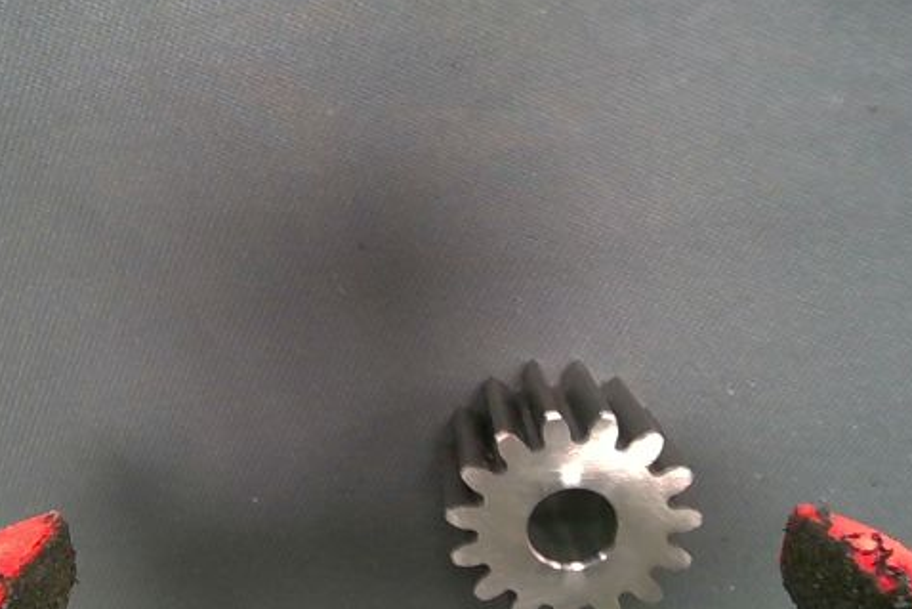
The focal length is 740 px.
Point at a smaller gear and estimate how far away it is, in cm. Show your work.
Pixel: (569, 474)
Edge pixels: (464, 496), (674, 496)
Apparent size = 674 − 464 = 210 px
Actual size ≈ 3.1 cm
Depth = focal length × actual size / apparent size = 740 × 3.1 / 210 = 10.9 cm
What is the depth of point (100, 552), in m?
0.143
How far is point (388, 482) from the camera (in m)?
0.134
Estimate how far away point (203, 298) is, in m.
0.125
